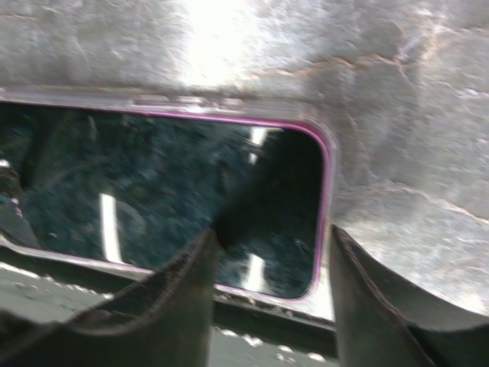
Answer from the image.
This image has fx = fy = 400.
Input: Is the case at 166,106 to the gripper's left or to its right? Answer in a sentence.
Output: Measured against the claw, the case at 166,106 lies left.
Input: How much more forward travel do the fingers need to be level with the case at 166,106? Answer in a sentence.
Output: In the gripper's forward direction, the gap from the tips to the case at 166,106 measures 2.9cm.
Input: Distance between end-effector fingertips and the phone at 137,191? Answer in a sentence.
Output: Measured at the fingertips, my distance to the phone at 137,191 is 5.5cm.
